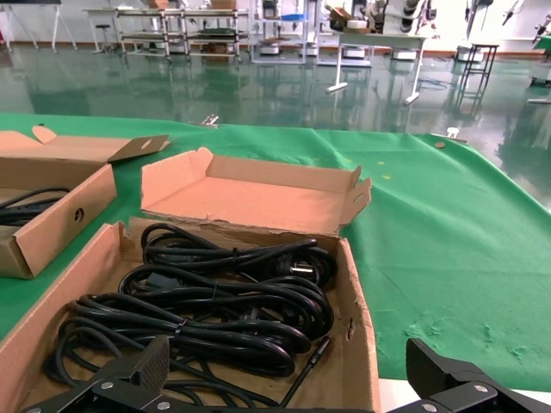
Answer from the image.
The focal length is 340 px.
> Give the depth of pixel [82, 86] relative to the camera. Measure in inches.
142.0 in
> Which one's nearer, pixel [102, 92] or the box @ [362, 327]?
the box @ [362, 327]
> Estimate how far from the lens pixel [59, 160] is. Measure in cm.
46.4 cm
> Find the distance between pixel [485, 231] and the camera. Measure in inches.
16.0 in
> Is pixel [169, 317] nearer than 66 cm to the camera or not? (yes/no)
yes
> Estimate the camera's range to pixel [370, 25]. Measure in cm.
267.6 cm
